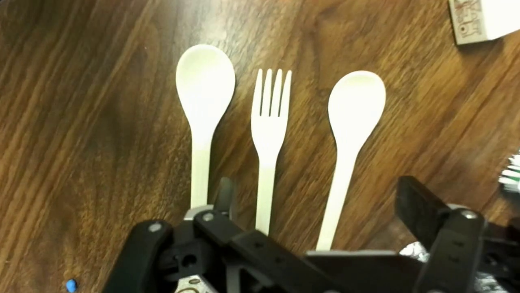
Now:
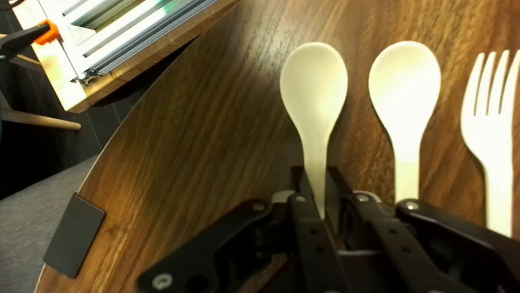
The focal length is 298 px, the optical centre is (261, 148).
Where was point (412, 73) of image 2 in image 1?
[213, 73]
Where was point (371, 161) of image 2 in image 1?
[179, 143]
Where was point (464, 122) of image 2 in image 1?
[252, 119]
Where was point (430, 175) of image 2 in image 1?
[224, 158]
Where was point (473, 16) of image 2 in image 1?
[274, 27]
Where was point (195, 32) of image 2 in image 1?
out of view
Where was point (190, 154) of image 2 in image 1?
[7, 119]
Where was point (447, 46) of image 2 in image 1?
[249, 50]
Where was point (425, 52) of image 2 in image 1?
[221, 55]
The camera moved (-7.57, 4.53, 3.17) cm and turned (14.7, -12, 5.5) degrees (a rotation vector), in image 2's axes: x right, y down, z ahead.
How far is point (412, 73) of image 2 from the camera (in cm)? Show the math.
Same point in image 1: (213, 73)
Lens distortion: small
Corrected for the turn = (213, 73) rotated by (-14.7, 12, -5.5) degrees = (273, 153)
Parallax in x = 273 − 412 = -139 px
Pixels from centre = 273 − 261 = 12 px
Depth = (focal length × move right − pixels from centre × move ahead) ÷ parallax = (298 × (-7.57) − 12 × 3.17) ÷ (-139) = (-2255.86 − 38.04) ÷ (-139) = -2293.9 ÷ (-139) = 16.5 cm
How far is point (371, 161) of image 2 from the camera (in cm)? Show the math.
Same point in image 1: (179, 143)
Lens distortion: small
Corrected for the turn = (179, 143) rotated by (-14.7, 12, -5.5) degrees = (246, 225)
Parallax in x = 246 − 371 = -125 px
Pixels from centre = 246 − 261 = -15 px
Depth = (focal length × move right − pixels from centre × move ahead) ÷ parallax = (298 × (-7.57) − (-15) × 3.17) ÷ (-125) = (-2255.86 − (-47.55)) ÷ (-125) = -2208.31 ÷ (-125) = 17.7 cm
